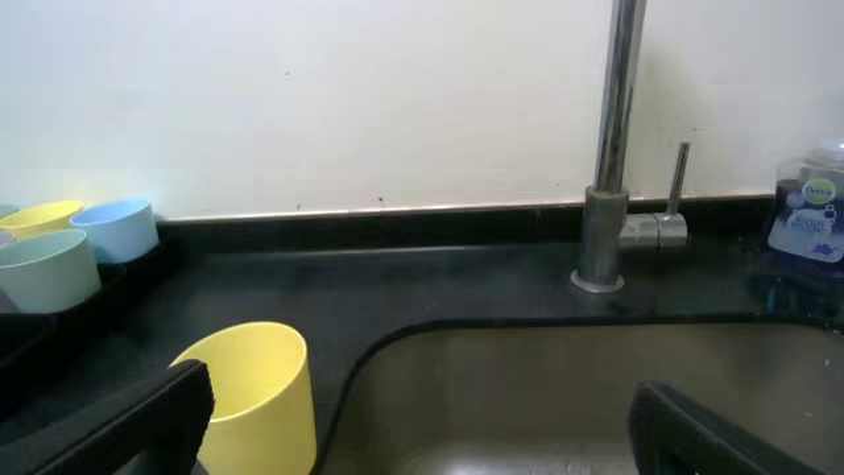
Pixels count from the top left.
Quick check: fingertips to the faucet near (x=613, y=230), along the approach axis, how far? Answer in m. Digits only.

0.288

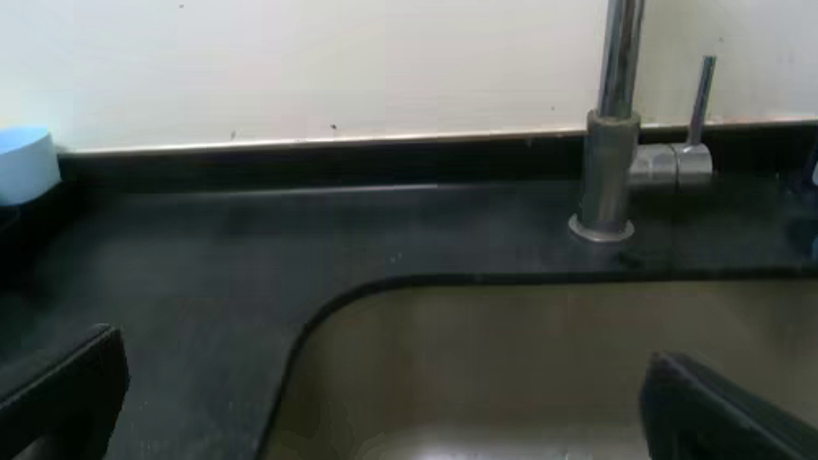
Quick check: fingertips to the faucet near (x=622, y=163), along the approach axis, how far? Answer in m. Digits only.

0.288

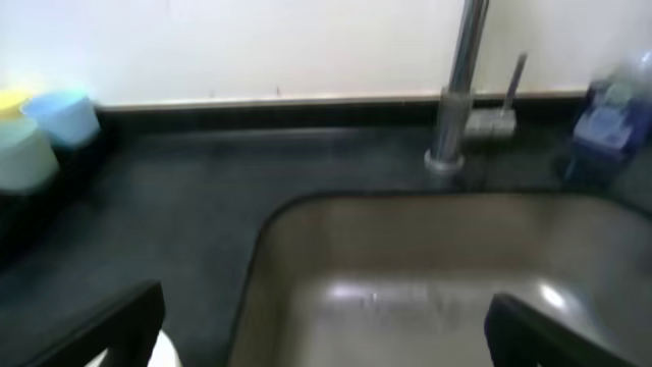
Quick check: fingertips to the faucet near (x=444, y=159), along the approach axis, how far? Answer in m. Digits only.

0.324

